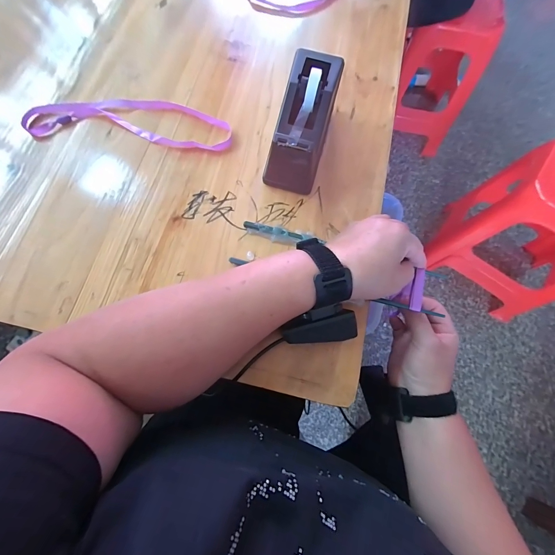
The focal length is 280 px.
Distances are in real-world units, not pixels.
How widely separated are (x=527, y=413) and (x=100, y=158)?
53.64 inches

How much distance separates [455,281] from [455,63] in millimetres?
993

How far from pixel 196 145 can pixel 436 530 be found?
49.3cm

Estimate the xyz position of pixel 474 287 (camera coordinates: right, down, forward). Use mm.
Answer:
(755, 38, 1069)

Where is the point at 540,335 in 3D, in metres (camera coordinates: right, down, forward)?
(0.964, 0.211, 1.021)

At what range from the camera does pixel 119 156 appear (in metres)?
0.346

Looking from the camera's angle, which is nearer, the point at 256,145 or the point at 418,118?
the point at 256,145

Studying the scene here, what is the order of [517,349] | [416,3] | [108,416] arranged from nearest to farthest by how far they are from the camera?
[108,416] → [416,3] → [517,349]

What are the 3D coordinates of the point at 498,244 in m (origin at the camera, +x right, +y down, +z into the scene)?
(0.898, -0.136, 1.131)

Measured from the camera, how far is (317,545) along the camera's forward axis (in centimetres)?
18.0

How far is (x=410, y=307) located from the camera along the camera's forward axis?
301 mm

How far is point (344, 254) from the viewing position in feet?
0.807

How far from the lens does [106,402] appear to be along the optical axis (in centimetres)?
19.0

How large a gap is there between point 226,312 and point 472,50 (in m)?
1.245

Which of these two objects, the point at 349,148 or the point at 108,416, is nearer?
the point at 108,416

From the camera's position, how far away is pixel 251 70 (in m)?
0.401

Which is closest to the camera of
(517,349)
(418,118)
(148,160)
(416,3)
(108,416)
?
(108,416)

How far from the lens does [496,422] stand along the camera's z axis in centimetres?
93.2

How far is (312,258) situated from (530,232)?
1359 mm

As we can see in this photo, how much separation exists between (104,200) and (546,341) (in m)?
1.405

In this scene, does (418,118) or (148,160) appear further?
(418,118)

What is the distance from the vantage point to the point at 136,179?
1.104ft

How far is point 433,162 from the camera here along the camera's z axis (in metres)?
1.258
